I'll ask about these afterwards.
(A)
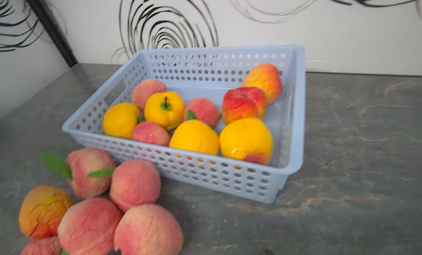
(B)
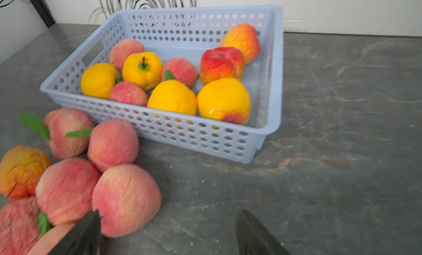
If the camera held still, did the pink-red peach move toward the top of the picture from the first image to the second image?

yes

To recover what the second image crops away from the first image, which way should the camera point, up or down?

up

